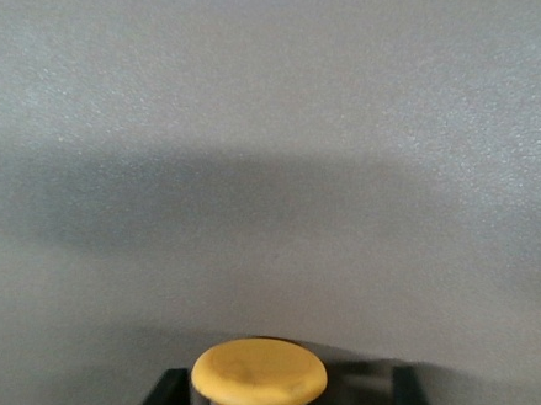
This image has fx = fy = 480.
Input: Give the depth of the point at <63, 197> relative to the camera. [centimeters] Round it.
Output: 17 cm.
Input: between the point at <254, 65> and the point at <254, 398> which is further from camera
Output: The point at <254, 65> lies farther out.
Input: Along the viewing direction, how far away is the point at <439, 390>? [centimeters] Round it.
Output: Approximately 15 cm.
Input: The point at <391, 378> is how far from the camera? [centimeters] Round it.
Output: It's 15 cm away.
Input: the camera and the point at <192, 176> less than 6.6 cm apart?
Output: no
Input: Say the depth of the point at <532, 191>. [centimeters] Round it.
Output: Roughly 14 cm.
Input: Give the 3D distance separating the point at <63, 197> and the point at <532, 191>. [centimeters] Round it.
Output: Approximately 15 cm.
